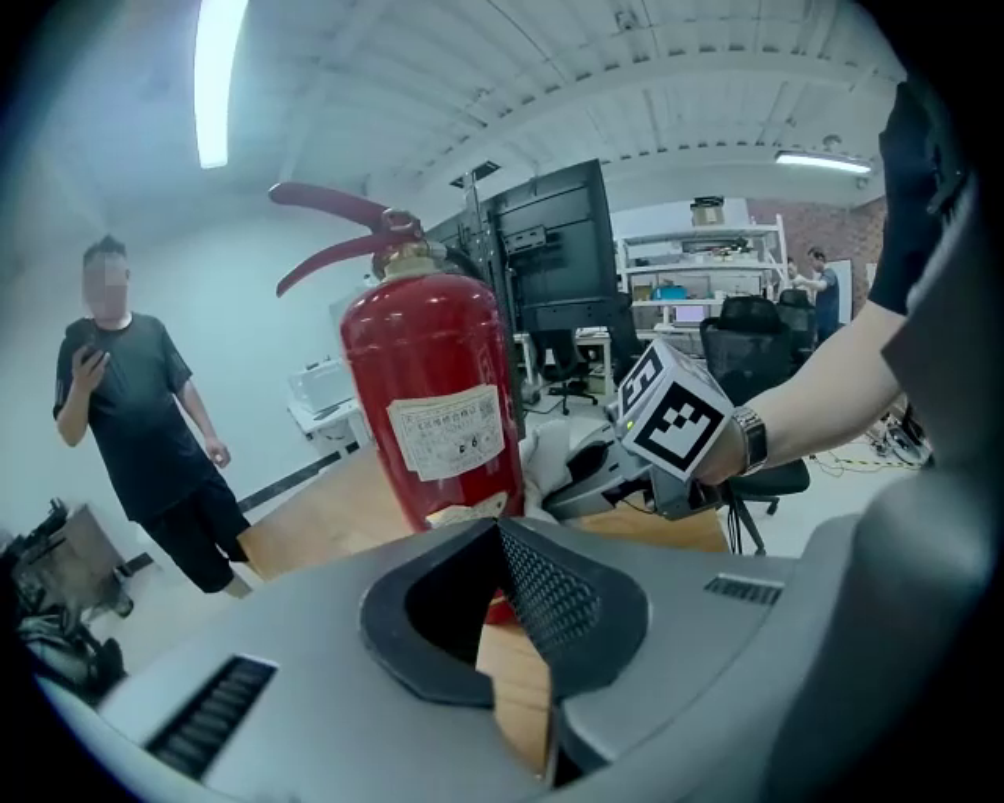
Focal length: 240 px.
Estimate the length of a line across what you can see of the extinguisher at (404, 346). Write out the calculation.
True size ≈ 10.7 cm
Edge pixels: (354, 375), (493, 295)
Apparent size = √((493 - 354)² + (375 - 295)²) = 160 px
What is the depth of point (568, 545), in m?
0.075
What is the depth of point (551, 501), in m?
0.224
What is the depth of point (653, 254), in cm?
251.7
